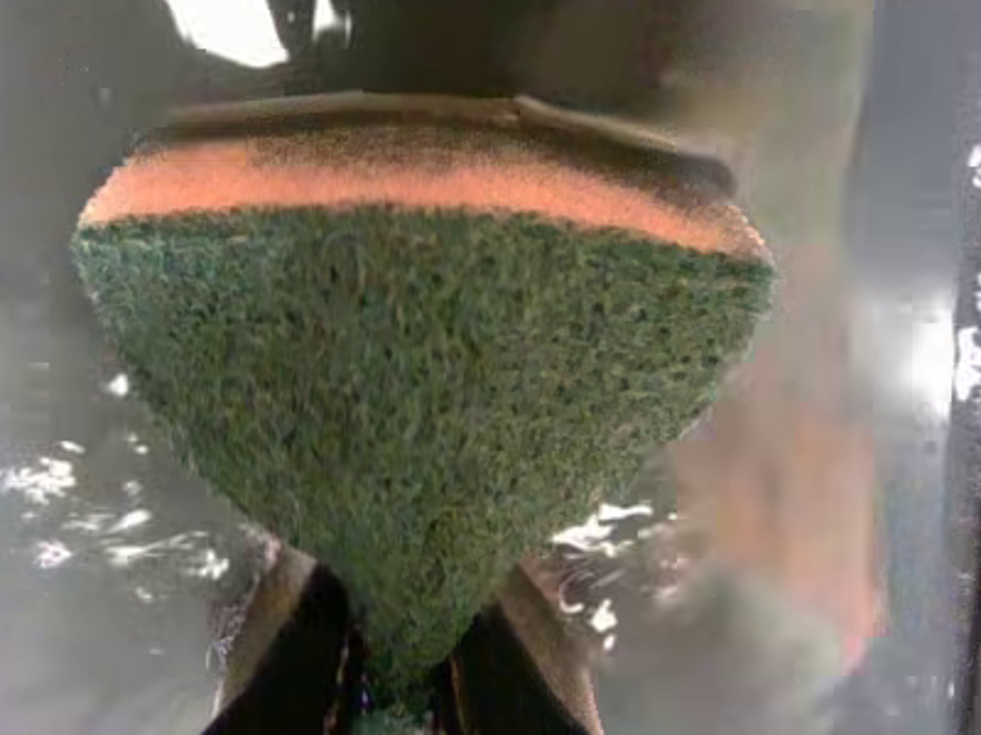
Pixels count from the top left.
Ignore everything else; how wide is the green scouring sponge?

Approx. 5.1 cm

